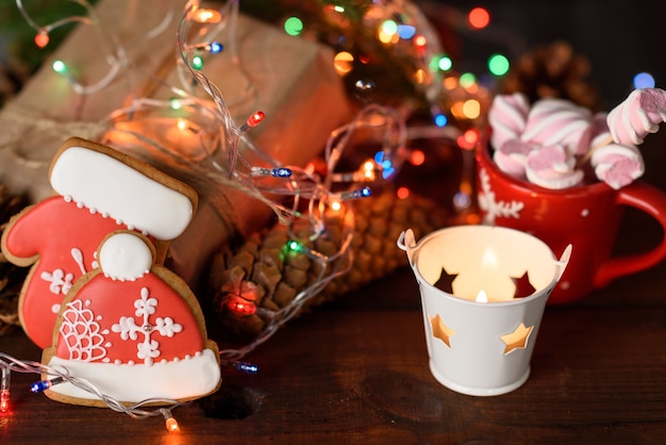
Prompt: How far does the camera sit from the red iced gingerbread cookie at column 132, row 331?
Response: The red iced gingerbread cookie at column 132, row 331 appears at a camera distance of 565 millimeters.

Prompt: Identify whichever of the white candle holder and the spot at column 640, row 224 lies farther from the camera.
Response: Of the two, the white candle holder and the spot at column 640, row 224, the farther is the spot at column 640, row 224.

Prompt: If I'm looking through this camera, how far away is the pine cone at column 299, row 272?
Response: The pine cone at column 299, row 272 sits 616 millimeters from the camera.

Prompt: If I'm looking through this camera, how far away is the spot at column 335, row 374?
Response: Seen from the camera, the spot at column 335, row 374 lies at a depth of 601 millimeters.

